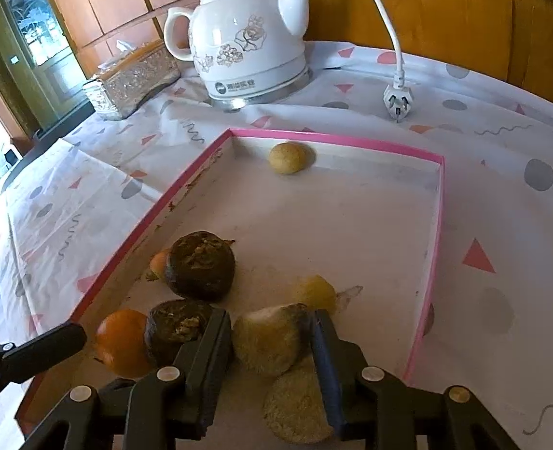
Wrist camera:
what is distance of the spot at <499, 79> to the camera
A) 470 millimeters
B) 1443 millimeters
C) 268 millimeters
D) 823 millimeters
C)

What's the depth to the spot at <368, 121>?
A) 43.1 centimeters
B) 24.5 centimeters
B)

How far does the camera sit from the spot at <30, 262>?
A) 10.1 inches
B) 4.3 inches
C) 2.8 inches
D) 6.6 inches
A)

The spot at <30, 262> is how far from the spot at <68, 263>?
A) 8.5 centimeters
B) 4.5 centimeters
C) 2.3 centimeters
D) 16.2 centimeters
A)

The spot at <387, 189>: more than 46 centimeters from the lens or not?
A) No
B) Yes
A)

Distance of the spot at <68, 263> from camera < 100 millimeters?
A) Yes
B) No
B)

